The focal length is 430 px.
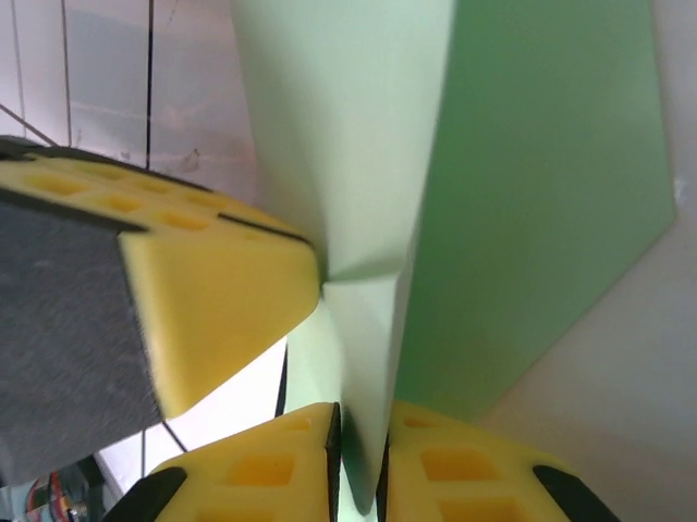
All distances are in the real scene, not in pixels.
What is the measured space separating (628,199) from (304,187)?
0.067 m

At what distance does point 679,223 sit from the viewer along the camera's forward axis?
0.062 meters

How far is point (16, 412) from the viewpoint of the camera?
0.074 metres

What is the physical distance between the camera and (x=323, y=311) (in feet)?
0.329

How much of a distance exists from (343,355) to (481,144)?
50 millimetres

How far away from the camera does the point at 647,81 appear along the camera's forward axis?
0.062 metres

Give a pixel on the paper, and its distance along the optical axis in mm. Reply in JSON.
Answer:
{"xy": [436, 163], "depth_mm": 84}

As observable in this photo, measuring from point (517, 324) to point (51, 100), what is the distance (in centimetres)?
29.1

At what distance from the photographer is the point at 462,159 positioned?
0.081 metres

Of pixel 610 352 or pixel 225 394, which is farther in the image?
pixel 225 394

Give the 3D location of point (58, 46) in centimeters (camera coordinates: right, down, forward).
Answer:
(-15.6, -11.8, 22.9)

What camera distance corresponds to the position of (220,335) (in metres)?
0.079

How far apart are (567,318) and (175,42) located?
0.491 ft

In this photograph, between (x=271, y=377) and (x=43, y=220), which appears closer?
(x=43, y=220)

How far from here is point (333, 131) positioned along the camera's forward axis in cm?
9.4

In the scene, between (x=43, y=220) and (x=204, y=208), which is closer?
(x=43, y=220)

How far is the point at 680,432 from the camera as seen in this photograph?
0.215 ft

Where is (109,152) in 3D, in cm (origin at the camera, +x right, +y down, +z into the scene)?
(-11.4, -5.4, 20.4)
